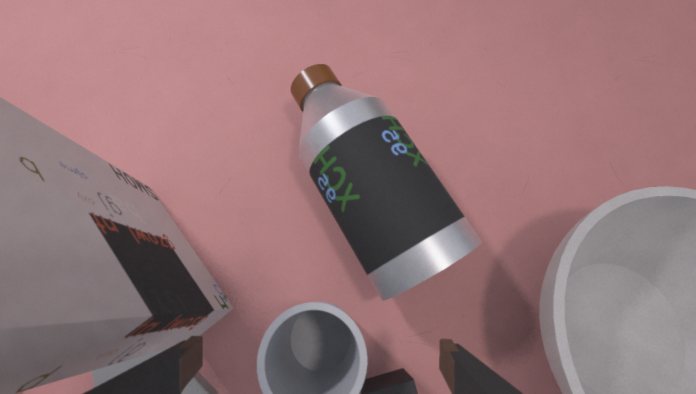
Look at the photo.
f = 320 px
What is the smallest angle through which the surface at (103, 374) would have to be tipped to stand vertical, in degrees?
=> Around 90°.
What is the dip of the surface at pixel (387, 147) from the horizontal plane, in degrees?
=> Around 12°.
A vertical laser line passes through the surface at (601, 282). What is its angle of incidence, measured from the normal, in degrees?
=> Around 0°.
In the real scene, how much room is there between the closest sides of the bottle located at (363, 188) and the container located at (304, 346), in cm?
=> Around 1.8 cm.
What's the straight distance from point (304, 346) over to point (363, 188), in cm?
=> Around 9.9 cm.
